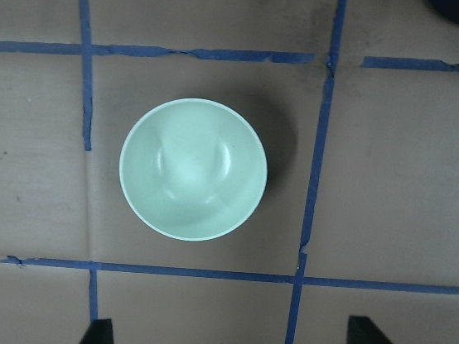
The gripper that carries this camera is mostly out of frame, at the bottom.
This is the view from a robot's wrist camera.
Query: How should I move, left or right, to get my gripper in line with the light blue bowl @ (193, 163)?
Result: Hmm, left.
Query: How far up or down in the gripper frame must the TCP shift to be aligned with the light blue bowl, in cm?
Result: The light blue bowl is 6.2cm up.
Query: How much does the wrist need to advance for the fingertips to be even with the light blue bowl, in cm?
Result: It's 24.5cm.
